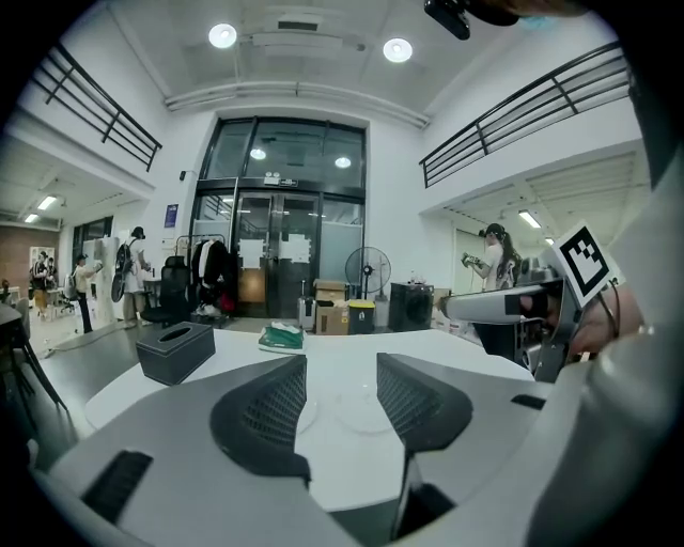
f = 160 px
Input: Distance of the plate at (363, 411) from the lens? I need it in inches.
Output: 11.0 inches
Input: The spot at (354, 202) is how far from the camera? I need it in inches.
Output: 126.2 inches
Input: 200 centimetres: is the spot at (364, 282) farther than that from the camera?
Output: Yes
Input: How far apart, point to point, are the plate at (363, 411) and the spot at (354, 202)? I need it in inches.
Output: 136.7 inches
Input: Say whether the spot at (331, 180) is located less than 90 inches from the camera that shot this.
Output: No
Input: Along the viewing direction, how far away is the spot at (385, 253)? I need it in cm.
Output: 300.4 centimetres
